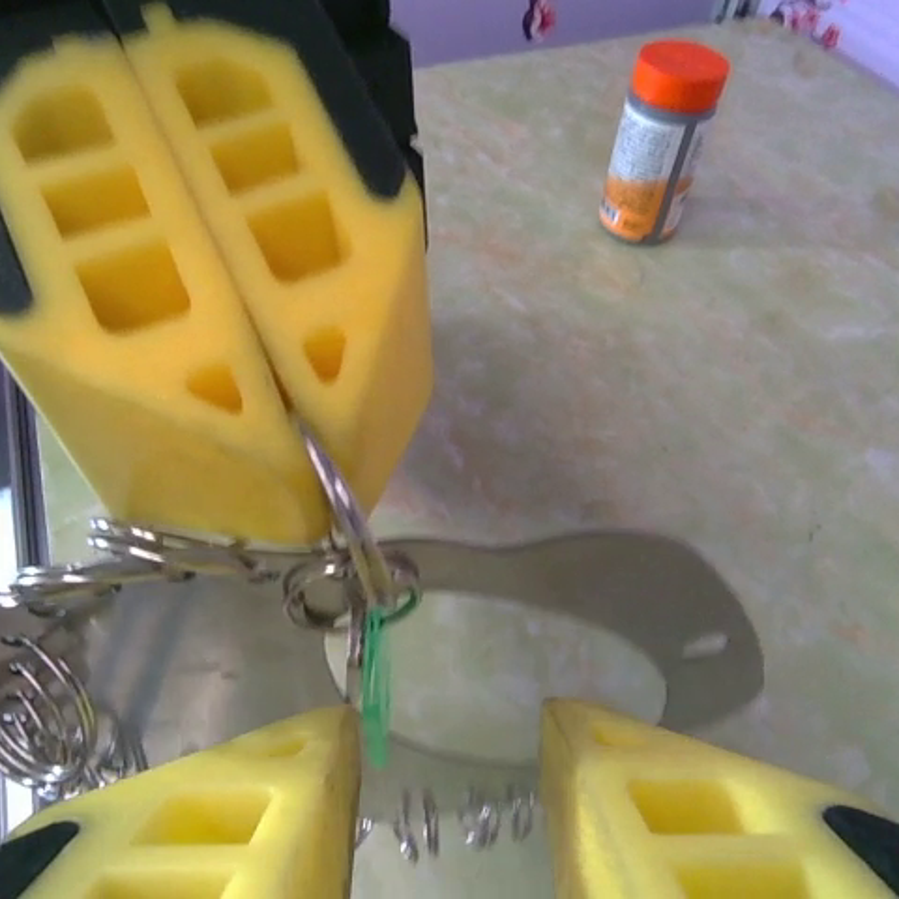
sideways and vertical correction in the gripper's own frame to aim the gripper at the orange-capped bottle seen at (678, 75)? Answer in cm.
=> It's 13.0 centimeters right and 9.2 centimeters up.
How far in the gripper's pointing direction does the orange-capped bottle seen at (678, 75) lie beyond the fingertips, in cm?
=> Still 37.3 centimeters.
